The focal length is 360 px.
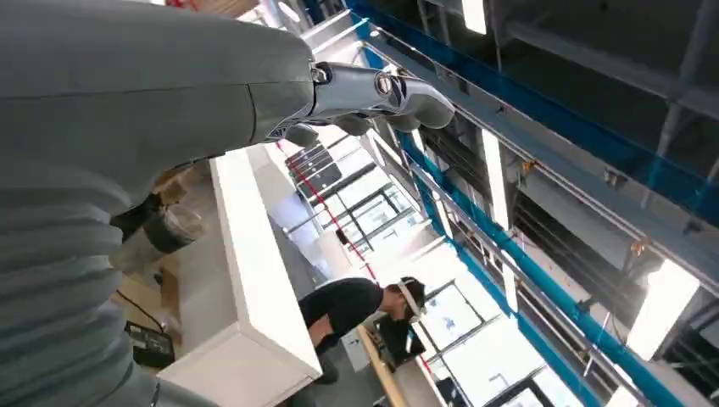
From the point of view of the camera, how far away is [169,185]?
0.94 meters

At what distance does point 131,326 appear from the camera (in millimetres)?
605
